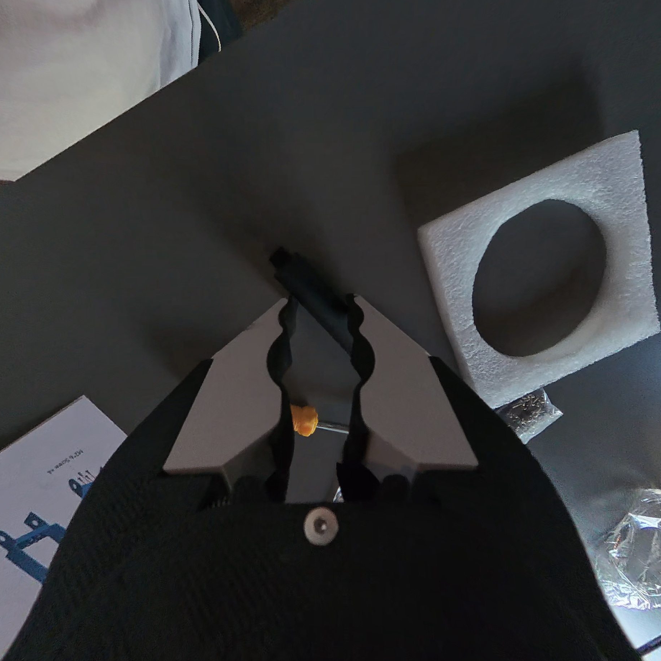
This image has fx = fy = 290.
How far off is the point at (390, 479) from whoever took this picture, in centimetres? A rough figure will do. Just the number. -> 6
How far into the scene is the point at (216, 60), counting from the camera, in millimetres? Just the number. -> 121
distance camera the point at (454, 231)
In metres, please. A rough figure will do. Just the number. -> 0.14
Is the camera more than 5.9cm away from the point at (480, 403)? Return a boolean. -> true
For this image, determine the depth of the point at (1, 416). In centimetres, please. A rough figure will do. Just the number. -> 15
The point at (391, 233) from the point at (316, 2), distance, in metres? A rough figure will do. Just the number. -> 0.10
